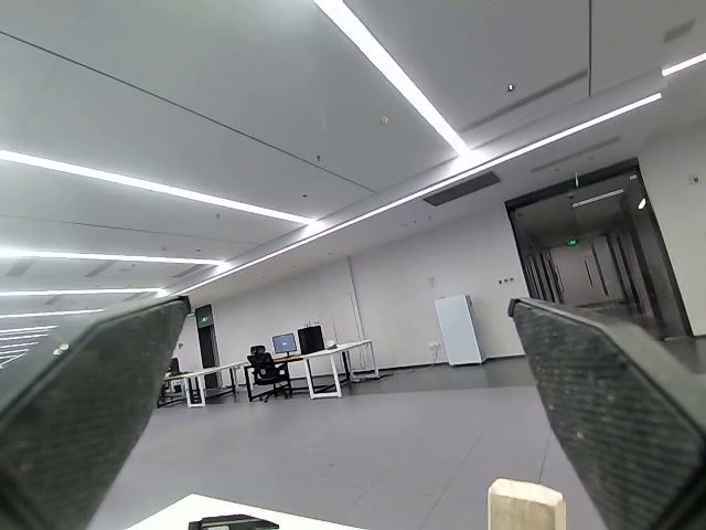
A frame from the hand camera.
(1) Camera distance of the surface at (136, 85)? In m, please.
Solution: 2.02 m.
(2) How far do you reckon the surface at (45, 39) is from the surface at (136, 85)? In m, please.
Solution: 0.46 m.
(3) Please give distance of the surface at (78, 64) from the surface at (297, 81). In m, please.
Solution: 1.23 m.
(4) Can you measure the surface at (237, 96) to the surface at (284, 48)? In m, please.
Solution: 0.48 m.
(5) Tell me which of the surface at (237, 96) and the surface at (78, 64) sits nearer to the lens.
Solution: The surface at (78, 64).
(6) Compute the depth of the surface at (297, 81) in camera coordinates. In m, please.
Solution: 2.26 m.
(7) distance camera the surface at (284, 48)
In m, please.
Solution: 2.00 m.
